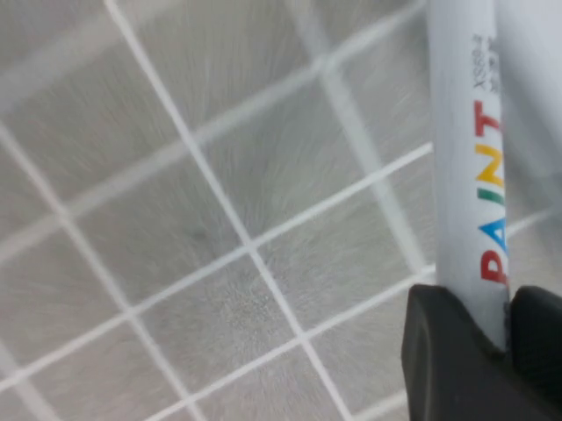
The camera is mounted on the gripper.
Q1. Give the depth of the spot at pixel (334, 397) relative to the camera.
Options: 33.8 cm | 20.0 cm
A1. 20.0 cm

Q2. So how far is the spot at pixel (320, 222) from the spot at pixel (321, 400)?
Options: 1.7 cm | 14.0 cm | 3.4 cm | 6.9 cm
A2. 6.9 cm

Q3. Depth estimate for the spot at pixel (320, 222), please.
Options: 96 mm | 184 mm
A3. 184 mm

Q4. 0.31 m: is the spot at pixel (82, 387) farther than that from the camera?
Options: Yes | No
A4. No

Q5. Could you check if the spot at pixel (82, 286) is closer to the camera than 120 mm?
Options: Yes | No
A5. No

